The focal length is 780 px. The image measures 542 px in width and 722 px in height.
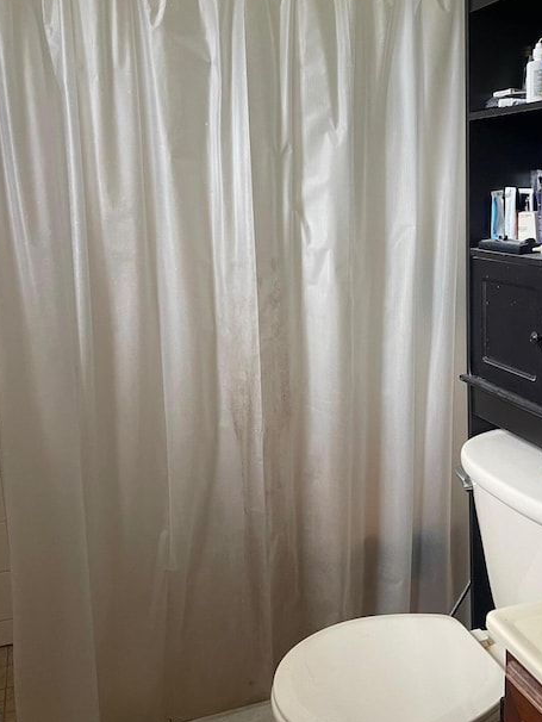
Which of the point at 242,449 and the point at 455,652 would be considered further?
the point at 242,449

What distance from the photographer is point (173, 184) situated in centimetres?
168

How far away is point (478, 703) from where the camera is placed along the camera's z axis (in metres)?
1.39

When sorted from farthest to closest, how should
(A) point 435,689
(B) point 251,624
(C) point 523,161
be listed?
(B) point 251,624 → (C) point 523,161 → (A) point 435,689

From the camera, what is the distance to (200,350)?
1.80 meters

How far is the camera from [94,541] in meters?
1.86

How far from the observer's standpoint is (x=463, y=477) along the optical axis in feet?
5.69

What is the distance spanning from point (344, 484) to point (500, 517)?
1.66 feet

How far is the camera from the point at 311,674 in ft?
4.87

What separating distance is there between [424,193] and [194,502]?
3.03 ft

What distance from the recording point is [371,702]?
1.41 meters

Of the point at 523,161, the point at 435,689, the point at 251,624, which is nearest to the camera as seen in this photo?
the point at 435,689

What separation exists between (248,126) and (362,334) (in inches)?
22.4

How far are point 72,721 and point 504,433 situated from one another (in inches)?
47.4

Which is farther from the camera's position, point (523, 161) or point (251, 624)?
point (251, 624)

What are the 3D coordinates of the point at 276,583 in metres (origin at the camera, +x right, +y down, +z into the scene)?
(0.02, 0.56, 2.03)

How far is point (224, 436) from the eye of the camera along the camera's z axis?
6.11 ft

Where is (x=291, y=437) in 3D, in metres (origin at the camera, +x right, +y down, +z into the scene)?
(0.05, 0.19, 1.93)

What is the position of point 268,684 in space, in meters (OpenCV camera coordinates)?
(0.00, 0.83, 2.07)

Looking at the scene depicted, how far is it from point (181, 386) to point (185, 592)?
20.4 inches

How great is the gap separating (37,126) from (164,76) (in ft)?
0.93

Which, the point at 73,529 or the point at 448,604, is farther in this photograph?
the point at 448,604

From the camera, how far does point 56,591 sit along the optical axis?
181 cm
